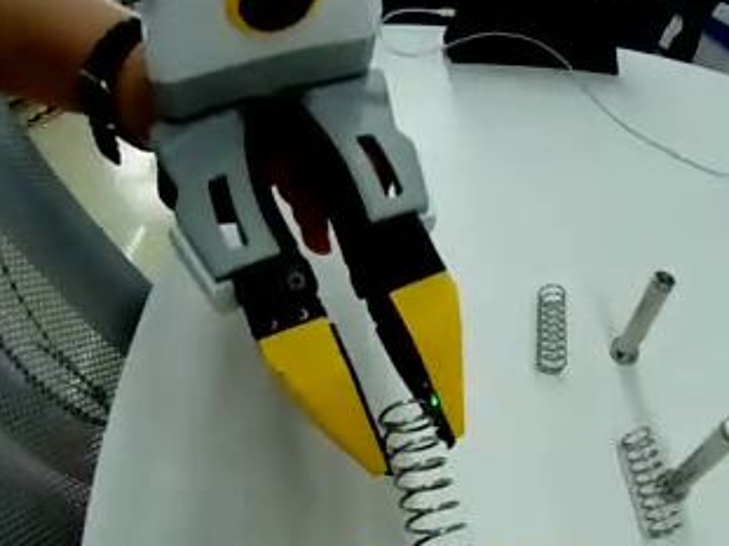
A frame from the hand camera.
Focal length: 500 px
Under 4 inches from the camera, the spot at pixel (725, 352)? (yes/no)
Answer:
no
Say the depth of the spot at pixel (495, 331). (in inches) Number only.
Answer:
9.9
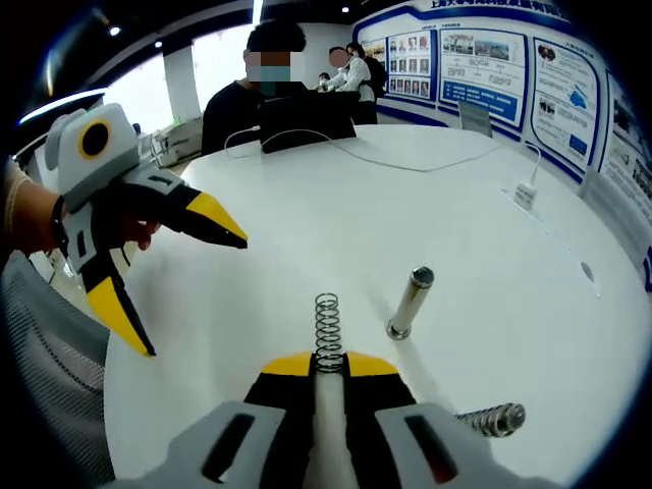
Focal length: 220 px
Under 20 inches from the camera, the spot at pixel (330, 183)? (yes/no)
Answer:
yes
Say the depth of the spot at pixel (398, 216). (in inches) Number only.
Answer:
8.8
